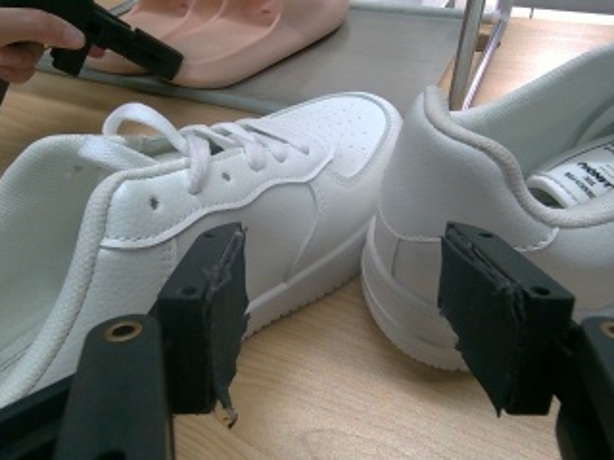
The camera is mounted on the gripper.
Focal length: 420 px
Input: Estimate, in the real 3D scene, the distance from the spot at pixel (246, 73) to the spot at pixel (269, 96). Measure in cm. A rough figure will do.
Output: 4
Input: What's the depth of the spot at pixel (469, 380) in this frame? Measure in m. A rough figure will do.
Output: 0.18
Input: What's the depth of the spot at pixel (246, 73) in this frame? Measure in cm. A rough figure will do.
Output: 37
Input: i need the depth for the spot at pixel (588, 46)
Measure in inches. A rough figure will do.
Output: 16
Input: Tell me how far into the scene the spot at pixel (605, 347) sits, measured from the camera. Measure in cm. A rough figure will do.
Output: 6
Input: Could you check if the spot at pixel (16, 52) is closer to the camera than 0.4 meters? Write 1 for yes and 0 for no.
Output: 1
